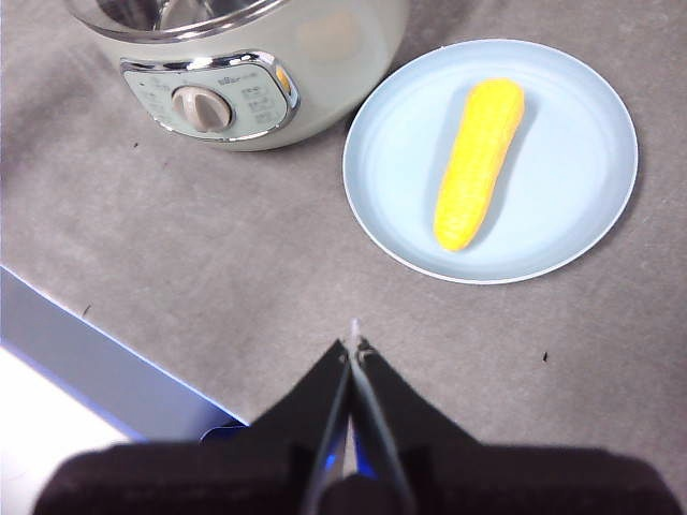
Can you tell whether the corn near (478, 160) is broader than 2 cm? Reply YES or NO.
YES
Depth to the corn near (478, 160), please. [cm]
Maybe 33.0 cm.
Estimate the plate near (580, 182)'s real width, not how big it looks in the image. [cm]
Around 20.3 cm across.
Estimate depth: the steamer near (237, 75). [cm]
I'd estimate 31.3 cm.
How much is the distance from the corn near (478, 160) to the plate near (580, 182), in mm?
Approximately 78 mm.
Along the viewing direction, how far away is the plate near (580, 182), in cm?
About 34.5 cm from the camera.
